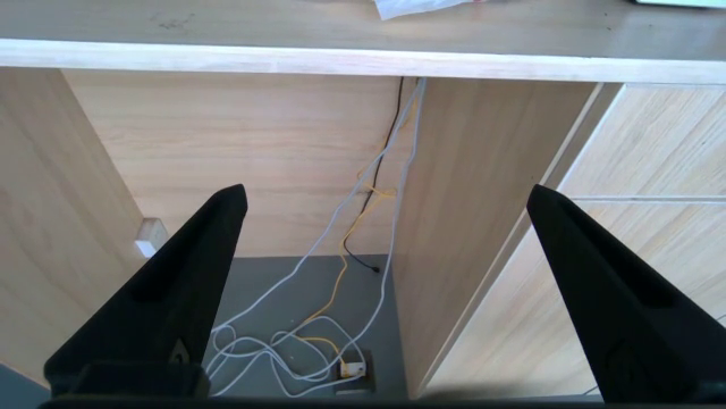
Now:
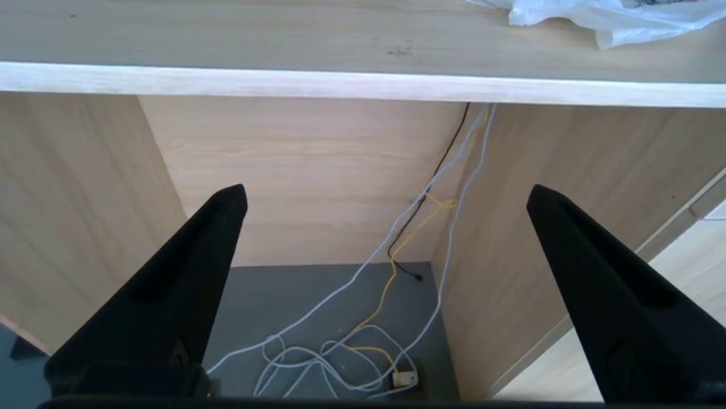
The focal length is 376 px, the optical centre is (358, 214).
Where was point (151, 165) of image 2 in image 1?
[89, 154]
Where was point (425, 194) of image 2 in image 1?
[372, 185]
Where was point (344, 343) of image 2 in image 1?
[295, 334]
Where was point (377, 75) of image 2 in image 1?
[133, 46]
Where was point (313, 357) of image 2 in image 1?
[262, 347]
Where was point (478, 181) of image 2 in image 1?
[416, 171]
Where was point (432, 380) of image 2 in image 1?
[380, 370]
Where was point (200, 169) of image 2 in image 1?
[143, 159]
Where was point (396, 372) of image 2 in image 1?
[343, 362]
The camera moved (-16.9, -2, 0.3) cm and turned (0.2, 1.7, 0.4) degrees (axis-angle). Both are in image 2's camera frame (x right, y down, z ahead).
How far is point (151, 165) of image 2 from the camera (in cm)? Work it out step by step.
Same point in image 1: (89, 154)
Lens distortion: small
Corrected for the turn = (89, 154) rotated by (-0.2, -1.7, -0.4) degrees = (71, 156)
Shift in x = 71 - 151 = -80 px
Pixels from centre = 71 - 358 = -287 px
Depth = (focal length * move right - pixels from centre * move ahead) / shift = (376 * (-16.9) - (-287) * 0.3) / (-80) = (-6354.4 - (-86.1)) / (-80) = -6268.3 / (-80) = 78.4 cm
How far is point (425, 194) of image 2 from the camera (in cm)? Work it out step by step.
Same point in image 1: (372, 185)
Lens distortion: small
Corrected for the turn = (372, 185) rotated by (-0.2, -1.7, -0.4) degrees = (361, 186)
Shift in x = 361 - 425 = -64 px
Pixels from centre = 361 - 358 = 3 px
Depth = (focal length * move right - pixels from centre * move ahead) / shift = (376 * (-16.9) - 3 * 0.3) / (-64) = (-6354.4 - 0.9) / (-64) = -6355.3 / (-64) = 99.3 cm
